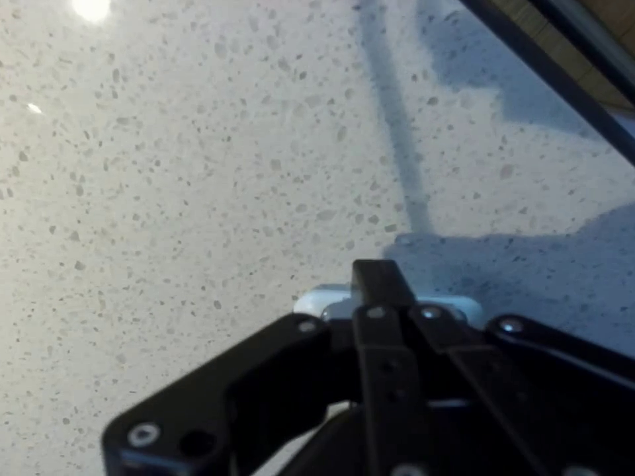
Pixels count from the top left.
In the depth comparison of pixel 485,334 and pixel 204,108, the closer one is pixel 485,334.
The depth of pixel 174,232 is 204 mm.
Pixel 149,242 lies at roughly 205 mm from the camera.
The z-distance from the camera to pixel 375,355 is 102 mm.
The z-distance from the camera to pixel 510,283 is 217 mm.
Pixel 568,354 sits 113 mm from the camera.
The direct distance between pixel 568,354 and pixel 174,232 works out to 151 mm.
